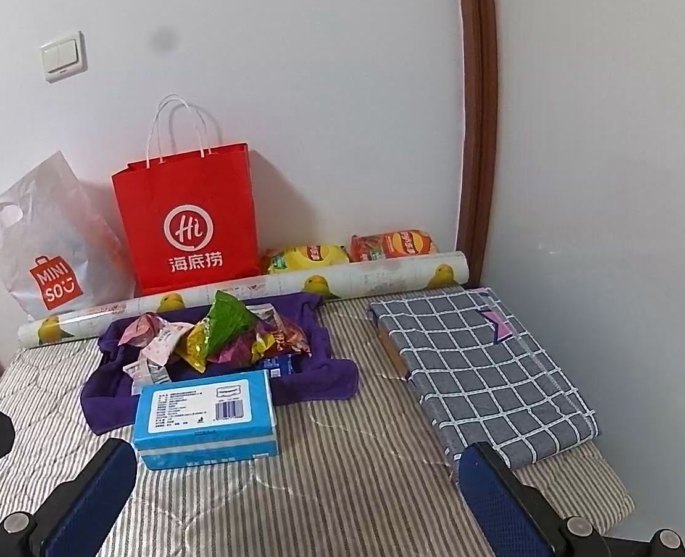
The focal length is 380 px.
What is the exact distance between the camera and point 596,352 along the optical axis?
52.9 cm

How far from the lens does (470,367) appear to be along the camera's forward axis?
48.8 centimetres

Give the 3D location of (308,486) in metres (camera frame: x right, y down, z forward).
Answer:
(-0.032, 0.214, 0.349)

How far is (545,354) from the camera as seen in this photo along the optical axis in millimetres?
502

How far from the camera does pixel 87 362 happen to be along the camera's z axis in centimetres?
51.8

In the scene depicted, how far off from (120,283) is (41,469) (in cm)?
37.4

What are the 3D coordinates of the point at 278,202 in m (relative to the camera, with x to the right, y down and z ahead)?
(-0.125, -0.154, 0.743)

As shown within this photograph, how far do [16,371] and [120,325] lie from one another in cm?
23.9

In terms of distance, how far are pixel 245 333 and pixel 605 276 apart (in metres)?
0.553

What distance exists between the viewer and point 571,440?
1.215 feet

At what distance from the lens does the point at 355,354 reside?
0.552m

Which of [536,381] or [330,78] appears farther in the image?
[330,78]

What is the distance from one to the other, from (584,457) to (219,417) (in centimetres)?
44.7

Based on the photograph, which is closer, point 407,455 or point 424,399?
point 407,455

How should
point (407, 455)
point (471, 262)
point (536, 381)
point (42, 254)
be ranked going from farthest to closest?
point (471, 262) > point (42, 254) > point (536, 381) > point (407, 455)

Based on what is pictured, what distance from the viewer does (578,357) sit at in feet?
1.878

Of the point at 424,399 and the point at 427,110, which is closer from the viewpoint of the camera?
the point at 424,399

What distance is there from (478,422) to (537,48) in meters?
0.629

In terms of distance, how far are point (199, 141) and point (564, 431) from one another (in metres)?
0.739

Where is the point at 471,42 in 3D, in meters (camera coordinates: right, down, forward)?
(0.276, -0.492, 0.646)

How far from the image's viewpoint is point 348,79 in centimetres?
66.1

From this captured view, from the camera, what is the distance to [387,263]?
2.259 feet

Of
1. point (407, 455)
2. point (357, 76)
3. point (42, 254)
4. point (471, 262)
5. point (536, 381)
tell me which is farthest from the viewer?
point (471, 262)
